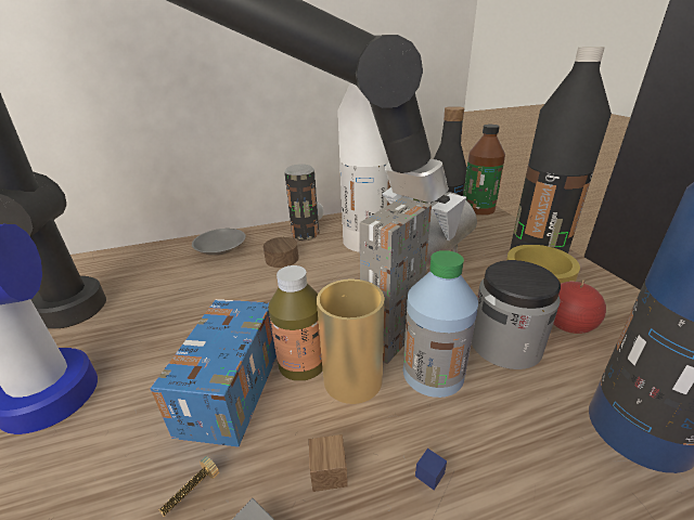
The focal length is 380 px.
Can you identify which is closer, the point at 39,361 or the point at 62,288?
the point at 39,361

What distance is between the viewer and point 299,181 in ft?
2.156

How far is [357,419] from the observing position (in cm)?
38.5

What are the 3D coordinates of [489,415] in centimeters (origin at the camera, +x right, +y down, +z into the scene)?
(14.4, 15.7, 38.4)

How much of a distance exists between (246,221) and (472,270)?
0.516 metres

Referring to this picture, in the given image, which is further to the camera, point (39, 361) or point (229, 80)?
point (229, 80)

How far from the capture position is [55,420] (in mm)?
386

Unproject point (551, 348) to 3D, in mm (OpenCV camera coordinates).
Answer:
(248, 107, 462)

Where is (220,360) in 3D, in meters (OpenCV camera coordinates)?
(-0.120, 0.095, 0.361)

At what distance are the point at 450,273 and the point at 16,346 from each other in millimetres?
409

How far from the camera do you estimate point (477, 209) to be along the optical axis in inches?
31.16

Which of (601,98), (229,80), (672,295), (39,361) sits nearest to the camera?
(672,295)

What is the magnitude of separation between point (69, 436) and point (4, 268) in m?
0.179

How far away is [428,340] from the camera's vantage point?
0.369 meters

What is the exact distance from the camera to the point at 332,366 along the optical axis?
1.255 ft

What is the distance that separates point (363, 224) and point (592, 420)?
295mm

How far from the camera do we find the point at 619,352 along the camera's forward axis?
1.092 feet

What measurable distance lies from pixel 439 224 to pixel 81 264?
0.615 m

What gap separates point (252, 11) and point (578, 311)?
0.477 metres

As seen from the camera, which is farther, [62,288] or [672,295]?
[62,288]

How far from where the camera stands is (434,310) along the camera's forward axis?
355mm

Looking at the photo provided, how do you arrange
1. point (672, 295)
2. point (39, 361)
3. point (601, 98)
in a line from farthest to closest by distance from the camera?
point (601, 98) > point (39, 361) > point (672, 295)

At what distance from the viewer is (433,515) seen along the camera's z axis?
12.09 inches
